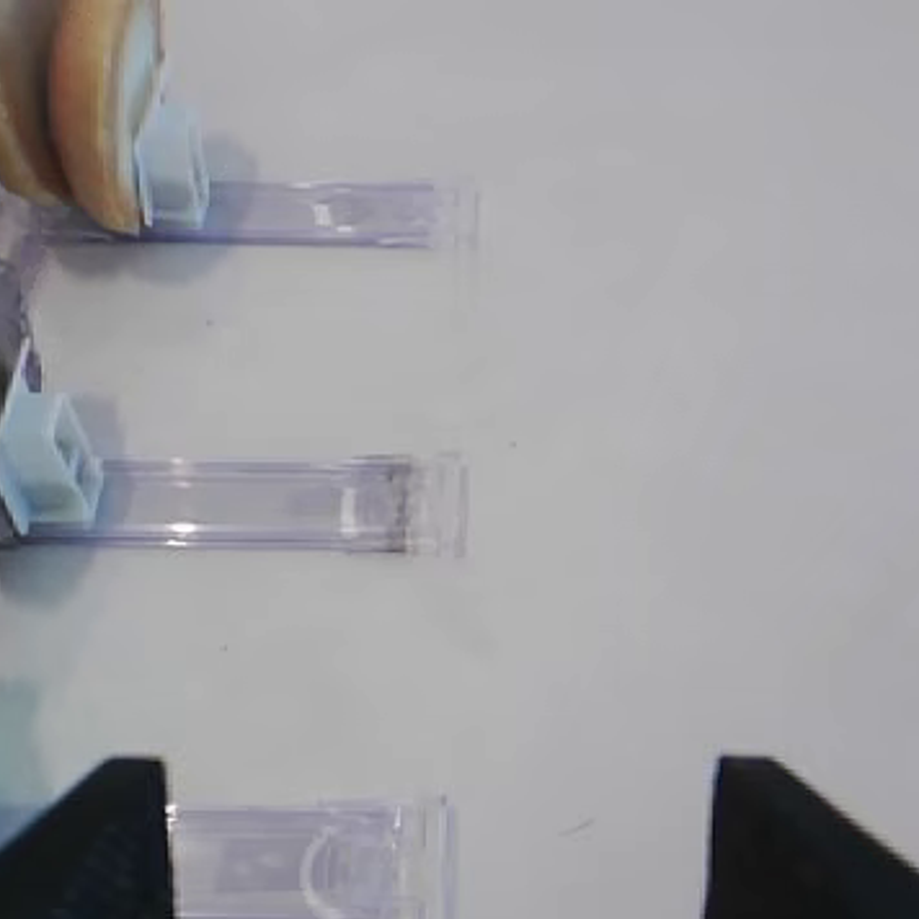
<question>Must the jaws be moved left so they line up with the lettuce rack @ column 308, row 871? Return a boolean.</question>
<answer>true</answer>
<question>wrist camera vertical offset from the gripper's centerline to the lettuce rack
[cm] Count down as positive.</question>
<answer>12.7</answer>
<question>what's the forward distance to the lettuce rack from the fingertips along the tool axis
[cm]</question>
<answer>17.8</answer>
